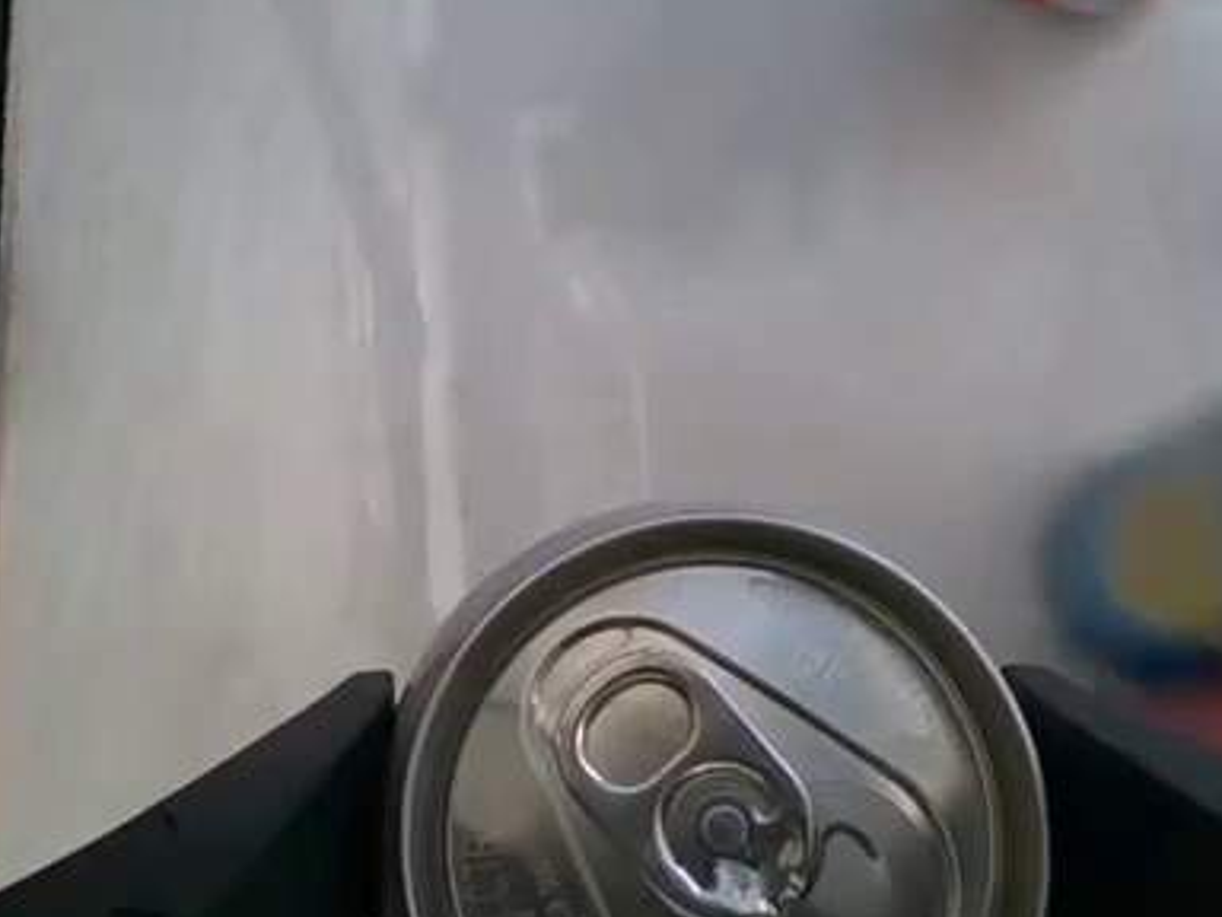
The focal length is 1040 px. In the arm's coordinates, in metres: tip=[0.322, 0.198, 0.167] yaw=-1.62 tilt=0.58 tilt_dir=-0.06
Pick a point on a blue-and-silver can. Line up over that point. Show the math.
Blue-and-silver can: at (720, 810)
Going straight down, the gripper lands at: (698, 717)
Offset right in the picture: about 0.000 m
Offset up in the picture: about -0.009 m
Picture right, in the arm's axes = (cos(yaw), sin(yaw)) = (cos(-1.62), sin(-1.62)) = (-0.049, -0.999)
Picture up, in the arm's axes = (-sin(yaw), cos(yaw)) = (0.999, -0.049)
Move = offset right * picture right + offset up * picture up = 0.000 * (-0.049, -0.999) + (-0.009) * (0.999, -0.049) = (-0.009, 0.000) m
Target = tip + move = (0.322, 0.198) + (-0.009, 0.000) = (0.313, 0.198) m
Length of the move = sqrt((-0.009)^2 + 0.000^2) = 0.009 m
Already lined up (within 0.02 m)? 0.009 < 0.02, so yes
